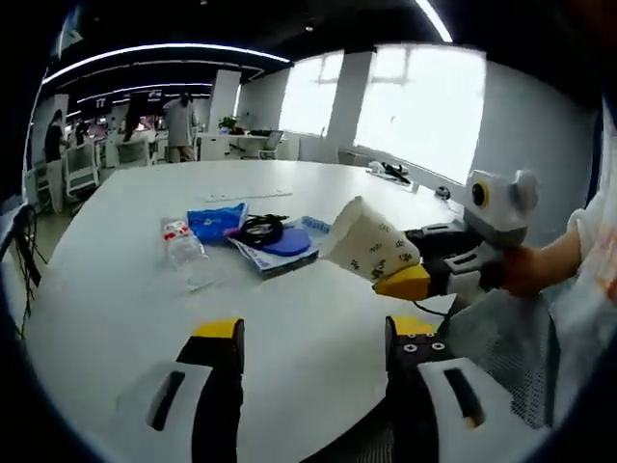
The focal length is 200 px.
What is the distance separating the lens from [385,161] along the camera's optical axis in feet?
8.471

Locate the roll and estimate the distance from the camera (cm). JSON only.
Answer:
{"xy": [368, 243], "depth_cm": 15.2}

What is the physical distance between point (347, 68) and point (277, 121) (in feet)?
7.590

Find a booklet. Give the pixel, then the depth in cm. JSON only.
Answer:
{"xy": [280, 260], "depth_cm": 33.6}

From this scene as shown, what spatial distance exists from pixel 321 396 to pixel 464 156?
8.334ft

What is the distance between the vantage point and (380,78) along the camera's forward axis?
2.335 meters

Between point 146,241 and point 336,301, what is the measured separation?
0.371m

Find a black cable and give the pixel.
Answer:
[260, 230]

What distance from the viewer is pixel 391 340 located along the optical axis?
0.079 metres

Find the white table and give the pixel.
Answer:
(116, 289)

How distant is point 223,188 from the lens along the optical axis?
619 mm

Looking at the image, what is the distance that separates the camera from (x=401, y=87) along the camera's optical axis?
2130 mm

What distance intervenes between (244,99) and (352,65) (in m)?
4.395

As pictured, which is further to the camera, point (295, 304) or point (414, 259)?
point (295, 304)

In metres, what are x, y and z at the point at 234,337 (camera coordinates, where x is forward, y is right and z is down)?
(0.086, -0.040, 0.053)

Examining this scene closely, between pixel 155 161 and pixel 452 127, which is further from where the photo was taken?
pixel 155 161

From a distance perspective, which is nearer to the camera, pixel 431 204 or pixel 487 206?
pixel 487 206

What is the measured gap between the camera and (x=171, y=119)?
1.856 metres

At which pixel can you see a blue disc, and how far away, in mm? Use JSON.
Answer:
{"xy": [289, 241], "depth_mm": 391}

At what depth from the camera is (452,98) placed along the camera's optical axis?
1.643 meters

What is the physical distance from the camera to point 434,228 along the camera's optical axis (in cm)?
21.3

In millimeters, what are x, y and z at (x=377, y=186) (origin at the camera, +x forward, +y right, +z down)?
(1118, 361, -249)

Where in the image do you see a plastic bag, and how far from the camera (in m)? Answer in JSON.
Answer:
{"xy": [183, 249], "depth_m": 0.238}
